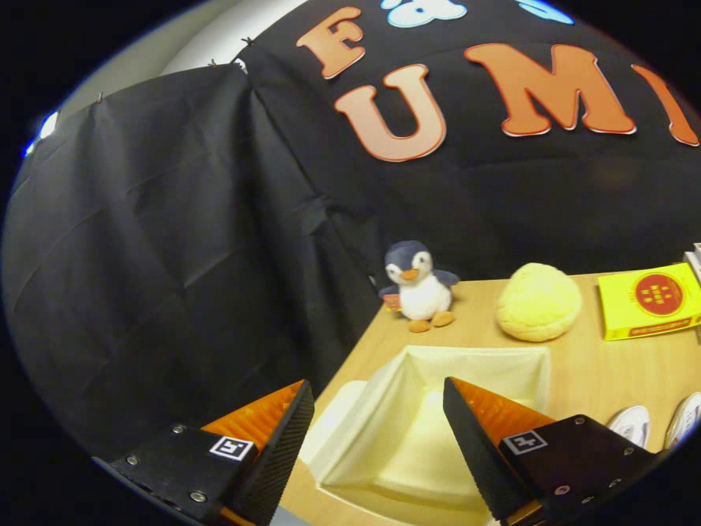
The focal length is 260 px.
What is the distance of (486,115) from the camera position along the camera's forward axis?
460 mm

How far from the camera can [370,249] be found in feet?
3.238

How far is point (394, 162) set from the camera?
0.718m

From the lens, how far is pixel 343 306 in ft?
3.351

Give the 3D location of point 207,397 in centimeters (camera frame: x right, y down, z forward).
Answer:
(-45.7, 45.9, 60.8)

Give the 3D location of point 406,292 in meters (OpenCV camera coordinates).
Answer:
(0.129, 0.078, 0.583)

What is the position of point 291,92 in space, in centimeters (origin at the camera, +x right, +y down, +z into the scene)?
(-23.2, -72.1, 73.6)

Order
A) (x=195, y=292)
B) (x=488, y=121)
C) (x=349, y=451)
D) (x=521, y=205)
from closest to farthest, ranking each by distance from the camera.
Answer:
(x=349, y=451) < (x=488, y=121) < (x=521, y=205) < (x=195, y=292)

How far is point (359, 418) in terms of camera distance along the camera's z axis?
26.2cm

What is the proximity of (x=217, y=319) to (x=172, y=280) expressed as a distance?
19.1 cm

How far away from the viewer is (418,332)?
1.941 ft

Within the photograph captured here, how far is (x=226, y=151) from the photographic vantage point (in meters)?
0.760

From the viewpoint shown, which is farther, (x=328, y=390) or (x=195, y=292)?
(x=195, y=292)

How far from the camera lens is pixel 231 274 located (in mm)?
745

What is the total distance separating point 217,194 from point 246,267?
0.291m

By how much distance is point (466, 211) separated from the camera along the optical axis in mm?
668

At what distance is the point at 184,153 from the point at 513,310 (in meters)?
1.023

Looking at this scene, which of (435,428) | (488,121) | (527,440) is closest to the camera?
(527,440)

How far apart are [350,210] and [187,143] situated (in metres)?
0.666

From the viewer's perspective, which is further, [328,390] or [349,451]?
[328,390]

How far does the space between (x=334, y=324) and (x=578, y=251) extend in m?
0.886

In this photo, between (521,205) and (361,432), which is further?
(521,205)

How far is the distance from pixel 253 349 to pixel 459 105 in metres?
0.989
